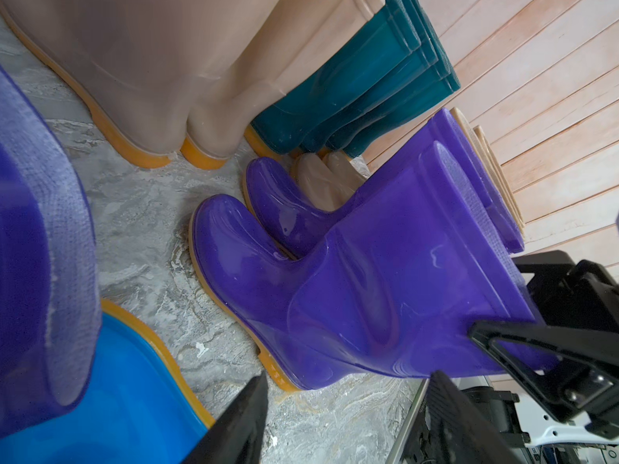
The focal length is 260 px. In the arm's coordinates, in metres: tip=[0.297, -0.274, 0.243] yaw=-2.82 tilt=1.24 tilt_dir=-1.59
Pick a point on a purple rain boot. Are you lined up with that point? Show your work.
Purple rain boot: at (377, 304)
Where the gripper would land, going straight down: (196, 412)
Gap right in the picture ≈ 0.067 m
Gap up in the picture ≈ 0.059 m
Picture right, in the arm's axes = (cos(yaw), sin(yaw)) = (cos(-2.82), sin(-2.82)) = (-0.949, -0.316)
Picture up, in the arm's axes = (-sin(yaw), cos(yaw)) = (0.316, -0.949)
Move = gap right × picture right + gap up × picture up = 0.067 × (-0.949, -0.316) + 0.059 × (0.316, -0.949) = (-0.045, -0.077) m
Goal = tip + move = (0.297, -0.274) + (-0.045, -0.077) = (0.252, -0.351) m
Length of the move = √((-0.045)² + (-0.077)²) = 0.089 m
Lined up (within 0.02 m)? 0.089 ≥ 0.02, so no
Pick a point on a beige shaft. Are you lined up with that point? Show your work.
Beige shaft: at (312, 23)
Where the gripper would land, going straight down: (196, 412)
Gap right in the picture ≈ -0.041 m (measured parallel to the ground, though from here the point appears right of the landing spot)
Gap up in the picture ≈ 0.241 m
Picture right, in the arm's axes = (cos(yaw), sin(yaw)) = (cos(-2.82), sin(-2.82)) = (-0.949, -0.316)
Picture up, in the arm's axes = (-sin(yaw), cos(yaw)) = (0.316, -0.949)
Move = gap right × picture right + gap up × picture up = -0.041 × (-0.949, -0.316) + 0.241 × (0.316, -0.949) = (0.115, -0.216) m
Goal = tip + move = (0.297, -0.274) + (0.115, -0.216) = (0.412, -0.490) m
Length of the move = √(0.115² + (-0.216)²) = 0.245 m
Lined up (within 0.02 m)? 0.245 ≥ 0.02, so no
